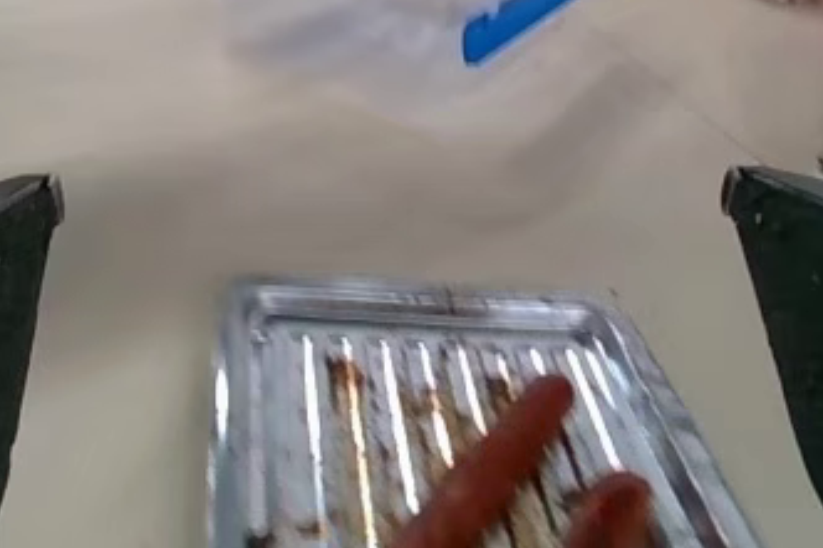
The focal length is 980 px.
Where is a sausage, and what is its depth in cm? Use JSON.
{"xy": [435, 541], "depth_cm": 23.4}
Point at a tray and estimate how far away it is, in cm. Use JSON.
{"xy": [353, 385], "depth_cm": 29.5}
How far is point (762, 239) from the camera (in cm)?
9.3
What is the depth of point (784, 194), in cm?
8.8
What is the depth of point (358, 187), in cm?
41.8
